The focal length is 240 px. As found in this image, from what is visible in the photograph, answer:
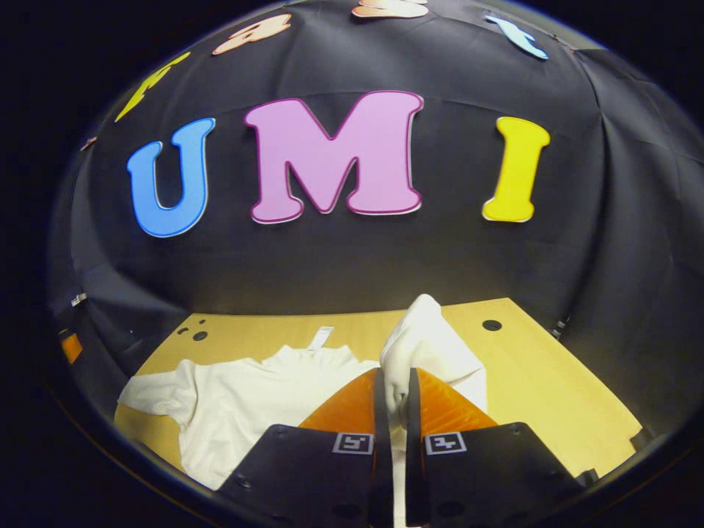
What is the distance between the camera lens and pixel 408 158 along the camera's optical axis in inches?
16.80

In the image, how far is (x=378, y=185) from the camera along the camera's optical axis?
18.02 inches

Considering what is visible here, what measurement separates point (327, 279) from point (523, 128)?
0.662 m

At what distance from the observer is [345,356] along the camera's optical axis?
1.598 ft

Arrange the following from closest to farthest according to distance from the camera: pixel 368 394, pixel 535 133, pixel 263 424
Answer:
pixel 368 394
pixel 263 424
pixel 535 133

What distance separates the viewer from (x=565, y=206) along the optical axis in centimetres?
45.0

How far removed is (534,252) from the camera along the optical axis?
53.7cm

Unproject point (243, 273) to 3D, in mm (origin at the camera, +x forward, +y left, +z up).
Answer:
(584, 294, -25)

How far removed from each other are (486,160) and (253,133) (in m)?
0.516

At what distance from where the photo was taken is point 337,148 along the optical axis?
41.7cm

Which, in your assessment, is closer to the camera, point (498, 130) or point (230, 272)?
point (498, 130)

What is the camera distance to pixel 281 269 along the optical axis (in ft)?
1.914

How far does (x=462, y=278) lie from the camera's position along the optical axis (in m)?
0.594

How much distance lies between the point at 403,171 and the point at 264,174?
0.292 meters

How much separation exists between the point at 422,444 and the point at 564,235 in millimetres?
774

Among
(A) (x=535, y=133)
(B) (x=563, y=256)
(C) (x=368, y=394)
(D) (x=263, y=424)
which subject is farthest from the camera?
(B) (x=563, y=256)

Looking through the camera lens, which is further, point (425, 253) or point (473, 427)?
point (425, 253)

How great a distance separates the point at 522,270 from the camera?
1.876 ft

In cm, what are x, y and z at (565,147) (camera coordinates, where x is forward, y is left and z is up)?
(36.3, -55.4, 38.0)

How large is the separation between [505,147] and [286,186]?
1.643ft

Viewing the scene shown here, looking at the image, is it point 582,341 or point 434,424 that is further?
point 582,341

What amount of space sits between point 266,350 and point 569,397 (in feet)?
2.300

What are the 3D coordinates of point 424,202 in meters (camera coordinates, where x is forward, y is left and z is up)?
(0.480, -0.153, 0.153)
